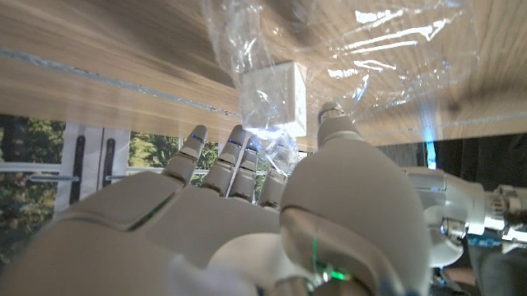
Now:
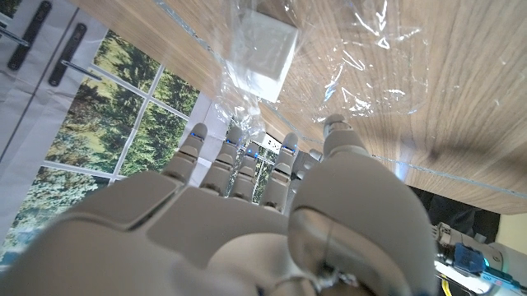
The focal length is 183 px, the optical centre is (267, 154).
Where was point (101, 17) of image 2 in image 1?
[122, 126]
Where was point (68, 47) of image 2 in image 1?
[107, 163]
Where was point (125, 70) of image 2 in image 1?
[154, 158]
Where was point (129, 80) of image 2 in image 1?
[160, 165]
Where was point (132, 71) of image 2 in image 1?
[160, 156]
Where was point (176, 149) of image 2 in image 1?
hidden
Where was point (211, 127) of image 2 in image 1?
hidden
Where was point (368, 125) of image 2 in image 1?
[404, 107]
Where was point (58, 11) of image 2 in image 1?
[90, 140]
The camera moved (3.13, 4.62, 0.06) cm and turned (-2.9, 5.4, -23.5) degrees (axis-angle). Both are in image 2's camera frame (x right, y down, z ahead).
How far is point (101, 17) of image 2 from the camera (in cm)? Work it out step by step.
In image 1: (122, 126)
Lens distortion: small, but non-square pixels can throw off triangulation
Depth by eye ≈ 34.4 cm
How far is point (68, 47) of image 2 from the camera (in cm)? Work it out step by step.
In image 1: (107, 163)
Lens distortion: small, but non-square pixels can throw off triangulation
Depth by eye ≈ 34.9 cm
